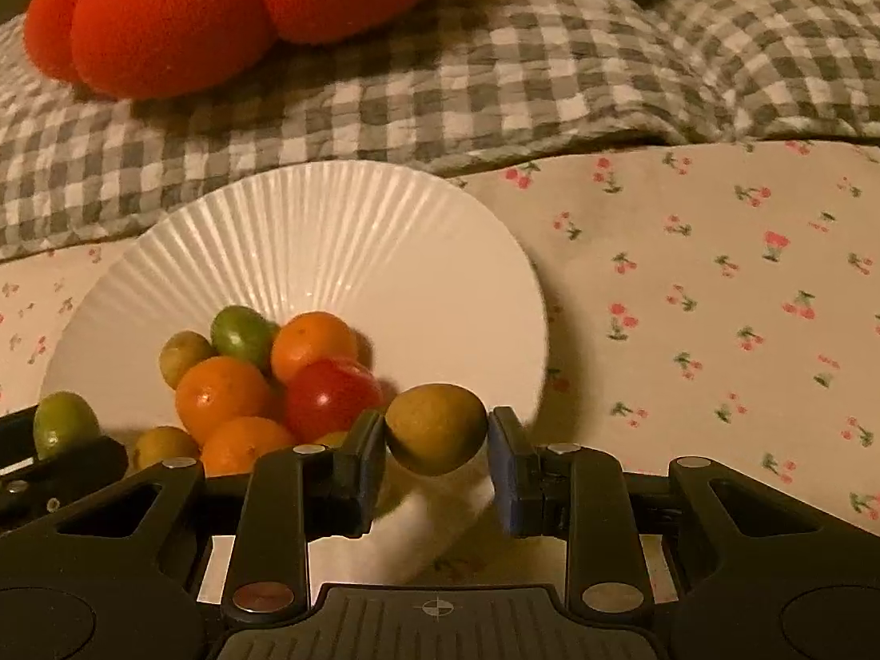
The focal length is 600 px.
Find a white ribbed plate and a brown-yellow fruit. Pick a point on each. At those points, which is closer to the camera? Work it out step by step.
White ribbed plate: pixel (344, 240), depth ≈ 26.9 cm
Brown-yellow fruit: pixel (437, 427), depth ≈ 13.2 cm
Compare the depths: 13.2 < 26.9
Closer to the camera: brown-yellow fruit
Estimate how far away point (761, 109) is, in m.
0.286
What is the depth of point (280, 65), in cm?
34.4
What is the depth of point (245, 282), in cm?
27.3
